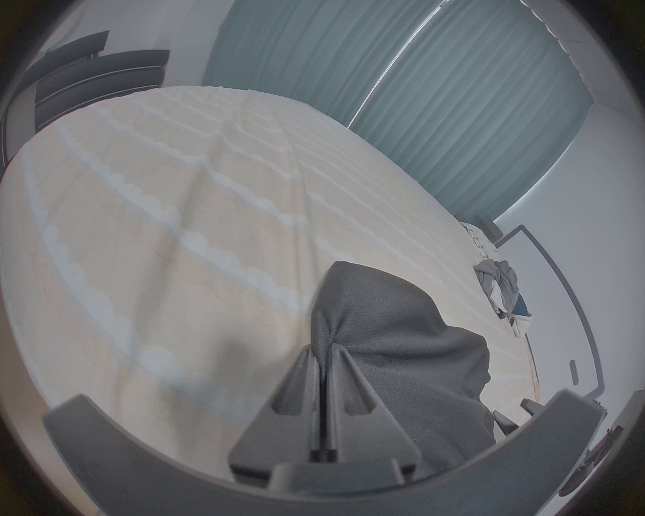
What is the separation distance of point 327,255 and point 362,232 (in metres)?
0.084

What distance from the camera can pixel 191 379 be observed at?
0.201ft

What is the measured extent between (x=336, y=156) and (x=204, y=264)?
39.2 cm

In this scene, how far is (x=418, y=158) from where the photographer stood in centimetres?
123.2

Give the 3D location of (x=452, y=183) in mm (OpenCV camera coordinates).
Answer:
(1181, -669, 1269)

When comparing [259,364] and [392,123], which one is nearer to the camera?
[259,364]

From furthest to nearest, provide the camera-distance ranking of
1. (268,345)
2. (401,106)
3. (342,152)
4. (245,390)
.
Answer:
1. (401,106)
2. (342,152)
3. (268,345)
4. (245,390)

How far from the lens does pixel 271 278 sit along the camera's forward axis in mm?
122

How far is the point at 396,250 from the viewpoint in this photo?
251mm

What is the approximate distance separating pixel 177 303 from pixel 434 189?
181.4 cm

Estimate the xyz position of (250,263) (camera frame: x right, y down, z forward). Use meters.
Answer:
(-0.051, 0.004, 0.119)

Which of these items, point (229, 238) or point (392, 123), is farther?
point (392, 123)

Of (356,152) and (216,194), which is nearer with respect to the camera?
(216,194)

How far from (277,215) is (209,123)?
218mm

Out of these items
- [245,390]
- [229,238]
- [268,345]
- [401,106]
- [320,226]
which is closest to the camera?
[245,390]

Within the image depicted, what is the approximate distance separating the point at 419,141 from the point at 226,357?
168.8 centimetres

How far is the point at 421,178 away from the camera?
133.5 cm

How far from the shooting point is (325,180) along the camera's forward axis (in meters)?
0.265

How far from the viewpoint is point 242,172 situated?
0.554ft

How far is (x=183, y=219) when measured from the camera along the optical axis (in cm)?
10.7

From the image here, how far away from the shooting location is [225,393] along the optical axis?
0.066 meters

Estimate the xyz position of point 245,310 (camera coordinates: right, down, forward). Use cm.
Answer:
(-4.7, 3.2, 9.9)

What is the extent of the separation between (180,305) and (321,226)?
0.484 feet
